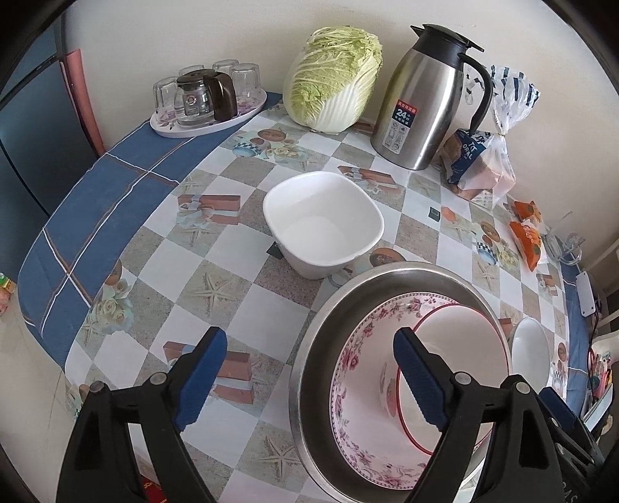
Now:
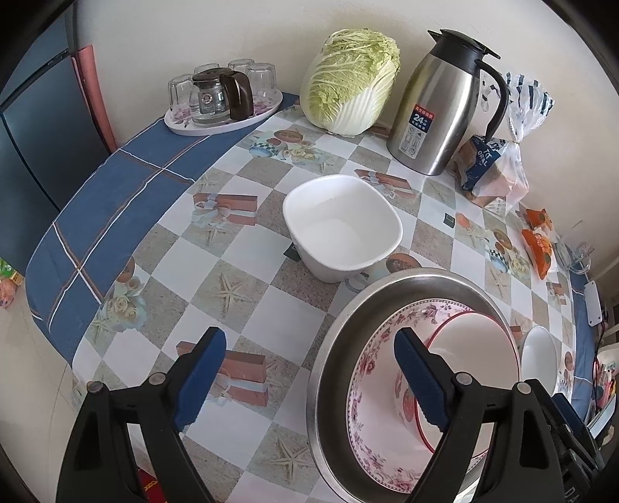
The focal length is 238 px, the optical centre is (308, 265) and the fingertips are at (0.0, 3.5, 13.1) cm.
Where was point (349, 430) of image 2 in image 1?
[334, 426]
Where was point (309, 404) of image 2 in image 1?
[292, 400]
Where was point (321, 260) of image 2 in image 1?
[302, 257]
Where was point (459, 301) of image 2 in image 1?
[444, 294]
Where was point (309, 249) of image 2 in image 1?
[289, 246]
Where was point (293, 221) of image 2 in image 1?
[273, 219]
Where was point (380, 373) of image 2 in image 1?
[364, 368]
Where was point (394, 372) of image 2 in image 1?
[379, 367]
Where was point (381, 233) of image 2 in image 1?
[362, 229]
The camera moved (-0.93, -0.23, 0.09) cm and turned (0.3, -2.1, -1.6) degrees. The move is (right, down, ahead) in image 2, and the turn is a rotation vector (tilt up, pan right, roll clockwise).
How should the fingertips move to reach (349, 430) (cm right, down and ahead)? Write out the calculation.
Match in image 1: (334, 426)
Lens distortion: too large to triangulate
Depth by eye ≈ 13.6 cm
Right of the camera ≈ 2.9 cm
Down from the camera ≈ 11.5 cm
Offset = (right, down, depth) - fingertips = (2.9, 11.5, 13.6) - (0.0, 3.5, 13.1) = (2.9, 8.0, 0.5) cm
Between the fingers? no
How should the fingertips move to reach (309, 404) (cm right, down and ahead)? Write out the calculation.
Match in image 1: (292, 400)
Lens distortion: too large to triangulate
Depth by eye ≈ 14.3 cm
Right of the camera ≈ 0.0 cm
Down from the camera ≈ 9.5 cm
Offset = (right, down, depth) - fingertips = (0.0, 9.5, 14.3) - (0.0, 3.5, 13.1) = (0.0, 6.0, 1.2) cm
Between the fingers? no
